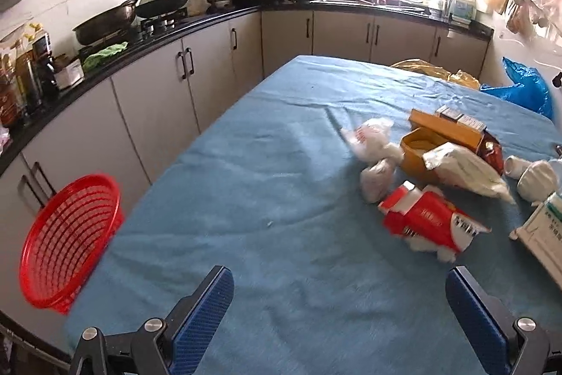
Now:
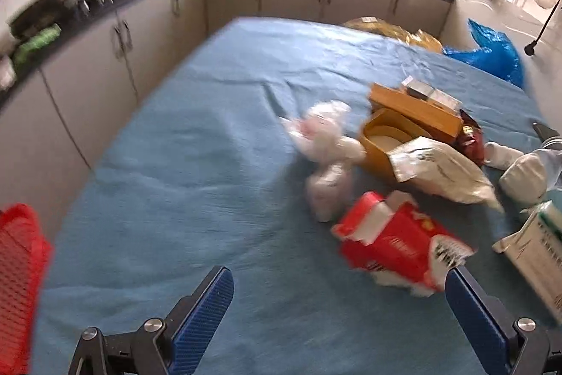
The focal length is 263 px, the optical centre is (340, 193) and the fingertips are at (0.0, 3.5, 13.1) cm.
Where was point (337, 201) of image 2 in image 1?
[382, 188]
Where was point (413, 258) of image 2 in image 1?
[438, 226]
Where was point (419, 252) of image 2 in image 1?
[443, 221]
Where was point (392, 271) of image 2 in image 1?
[421, 236]
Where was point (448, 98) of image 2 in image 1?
[474, 122]
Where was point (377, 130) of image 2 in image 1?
[415, 143]
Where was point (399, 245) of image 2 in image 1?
[427, 215]
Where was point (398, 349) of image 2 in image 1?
[425, 298]
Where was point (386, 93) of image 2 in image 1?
[422, 116]
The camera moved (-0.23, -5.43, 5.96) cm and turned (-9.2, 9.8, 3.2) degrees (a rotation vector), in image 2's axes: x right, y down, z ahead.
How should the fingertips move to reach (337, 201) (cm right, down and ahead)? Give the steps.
In image 1: (382, 188)
Lens distortion: small
Corrected for the turn = (382, 188) rotated by (9.2, -9.8, -3.2) degrees = (335, 144)
Disparity in y = 144 − 201 = -57 px
Pixels from centre = 144 − 193 = -49 px
Depth = (focal length × move down − pixels from centre × move ahead) / disparity = (263 × (-5.43) − (-49) × 5.96) / (-57) = (-1428.09 − (-292.04)) / (-57) = -1136.05 / (-57) = 19.9 cm
Right of the camera = (x − centre x) × depth / focal length = (337 − 340) × 19.9 / 263 = -0.2 cm
Down from the camera = (y − centre y) × depth / focal length = (201 − 193) × 19.9 / 263 = 0.6 cm
From the fingertips = (right, down, depth) − fingertips = (-0.2, 0.6, 19.9) − (0.0, 3.5, 13.1) = (-0.2, -2.9, 6.8) cm
Would closing now pinch that exact spot? no
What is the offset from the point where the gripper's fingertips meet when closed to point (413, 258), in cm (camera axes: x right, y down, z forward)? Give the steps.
In image 1: (438, 226)
Lens distortion: small
Corrected for the turn = (438, 226) rotated by (9.2, -9.8, -3.2) degrees = (389, 179)
Disparity in y = 179 − 258 = -79 px
Pixels from centre = 179 − 193 = -14 px
Depth = (focal length × move down − pixels from centre × move ahead) / disparity = (263 × (-5.43) − (-14) × 5.96) / (-79) = (-1428.09 − (-83.44)) / (-79) = -1344.65 / (-79) = 17.0 cm
Right of the camera ≈ 5.0 cm
Down from the camera ≈ 4.4 cm
From the fingertips = (right, down, depth) − fingertips = (5.0, 4.4, 17.0) − (0.0, 3.5, 13.1) = (5.0, 0.9, 3.9) cm
Would closing now pinch that exact spot? no
